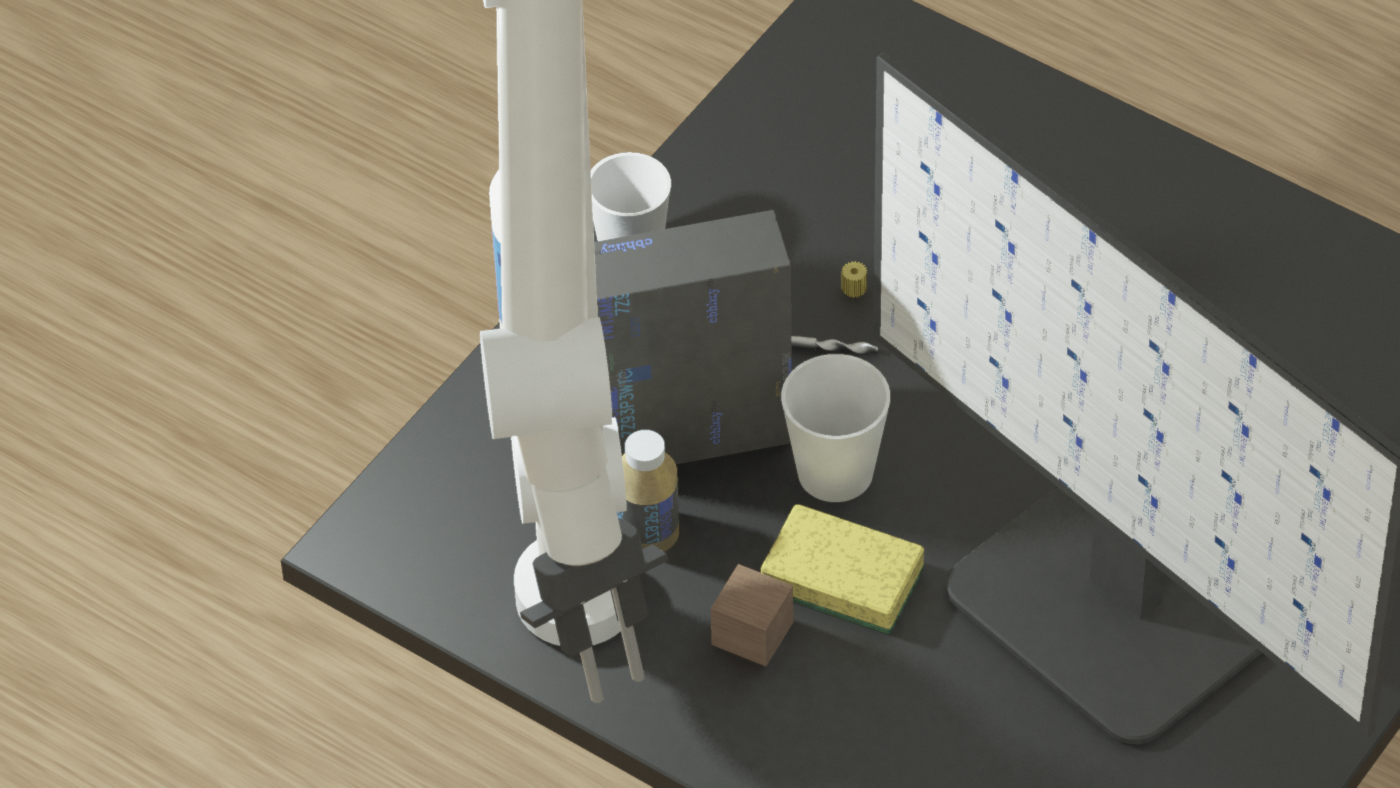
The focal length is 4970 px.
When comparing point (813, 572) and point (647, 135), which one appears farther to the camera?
point (647, 135)

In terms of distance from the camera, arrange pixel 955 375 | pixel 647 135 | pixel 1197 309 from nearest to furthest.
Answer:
pixel 1197 309
pixel 955 375
pixel 647 135

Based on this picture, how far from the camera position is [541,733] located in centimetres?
452.8

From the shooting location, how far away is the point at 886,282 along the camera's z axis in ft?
12.551

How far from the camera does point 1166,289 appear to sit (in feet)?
11.516

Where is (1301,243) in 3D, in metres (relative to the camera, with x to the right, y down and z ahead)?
(0.495, -0.124, 4.086)

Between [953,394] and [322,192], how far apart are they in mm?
1256

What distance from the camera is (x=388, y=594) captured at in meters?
3.877

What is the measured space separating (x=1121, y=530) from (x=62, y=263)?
4.905 ft

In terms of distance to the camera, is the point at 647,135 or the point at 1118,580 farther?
the point at 647,135

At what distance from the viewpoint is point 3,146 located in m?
4.992

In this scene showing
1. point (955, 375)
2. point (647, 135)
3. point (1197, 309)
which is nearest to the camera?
point (1197, 309)

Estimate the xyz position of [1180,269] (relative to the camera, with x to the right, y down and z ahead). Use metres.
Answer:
(0.394, -0.102, 4.071)

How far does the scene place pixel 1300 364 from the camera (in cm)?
400.5

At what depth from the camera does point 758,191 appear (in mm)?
4133

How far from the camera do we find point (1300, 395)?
3.451m

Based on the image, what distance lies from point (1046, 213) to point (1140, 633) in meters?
0.411

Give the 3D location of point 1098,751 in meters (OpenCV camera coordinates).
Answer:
(0.303, 0.271, 3.771)

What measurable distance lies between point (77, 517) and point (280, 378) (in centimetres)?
24.8

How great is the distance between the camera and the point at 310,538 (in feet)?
12.839

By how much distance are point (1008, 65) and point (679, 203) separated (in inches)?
12.48

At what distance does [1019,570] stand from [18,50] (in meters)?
1.608
